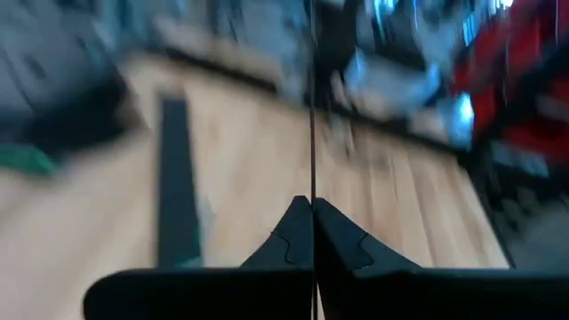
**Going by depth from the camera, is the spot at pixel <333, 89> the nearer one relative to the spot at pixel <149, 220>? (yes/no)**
no

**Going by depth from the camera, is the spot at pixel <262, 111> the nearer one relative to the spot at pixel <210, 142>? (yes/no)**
no

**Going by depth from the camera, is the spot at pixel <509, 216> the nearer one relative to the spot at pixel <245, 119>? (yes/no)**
no

